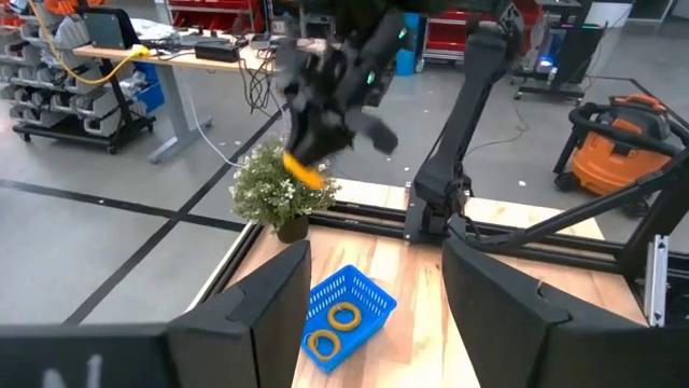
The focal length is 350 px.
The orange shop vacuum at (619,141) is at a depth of 1.99 m.
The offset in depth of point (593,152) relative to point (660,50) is -2.23 m.
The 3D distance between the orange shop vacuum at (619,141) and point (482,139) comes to 1.07 m.
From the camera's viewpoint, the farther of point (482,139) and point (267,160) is point (482,139).
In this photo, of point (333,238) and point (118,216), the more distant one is point (118,216).
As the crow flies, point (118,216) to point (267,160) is 1.94 m.
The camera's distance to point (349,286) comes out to 0.61 m.
